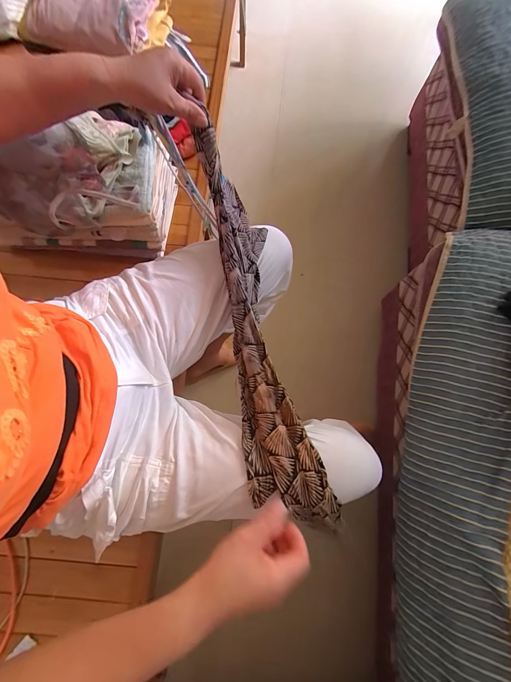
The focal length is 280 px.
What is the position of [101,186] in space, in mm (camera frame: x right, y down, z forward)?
(-224, -225, 404)

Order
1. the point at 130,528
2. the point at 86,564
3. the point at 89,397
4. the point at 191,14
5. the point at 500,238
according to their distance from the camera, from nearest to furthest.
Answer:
the point at 89,397 < the point at 130,528 < the point at 86,564 < the point at 500,238 < the point at 191,14

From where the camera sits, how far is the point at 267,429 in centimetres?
37.5

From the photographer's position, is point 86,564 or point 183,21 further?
point 183,21

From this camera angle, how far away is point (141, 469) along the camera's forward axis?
35.4 centimetres

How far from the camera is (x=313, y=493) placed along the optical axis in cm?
34.5

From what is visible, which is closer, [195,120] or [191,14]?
[195,120]

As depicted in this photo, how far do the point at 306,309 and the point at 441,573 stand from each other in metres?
0.966

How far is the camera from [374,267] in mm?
1090

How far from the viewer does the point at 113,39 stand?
0.450 m

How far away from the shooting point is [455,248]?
1.739ft

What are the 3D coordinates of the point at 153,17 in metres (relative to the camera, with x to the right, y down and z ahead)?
(-0.178, -0.564, 0.484)

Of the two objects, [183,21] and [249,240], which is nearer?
[249,240]

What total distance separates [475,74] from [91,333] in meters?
0.991

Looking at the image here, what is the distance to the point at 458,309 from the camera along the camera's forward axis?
1.635 ft

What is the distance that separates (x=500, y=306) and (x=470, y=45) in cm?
68.3

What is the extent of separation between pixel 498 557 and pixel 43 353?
25.13 inches

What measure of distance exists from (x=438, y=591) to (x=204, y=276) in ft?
1.980

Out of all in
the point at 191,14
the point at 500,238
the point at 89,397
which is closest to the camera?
the point at 89,397

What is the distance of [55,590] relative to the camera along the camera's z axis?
0.433m

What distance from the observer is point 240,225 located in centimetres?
44.4

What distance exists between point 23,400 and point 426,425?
556 mm

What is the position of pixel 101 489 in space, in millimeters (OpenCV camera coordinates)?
(-177, 171, 319)
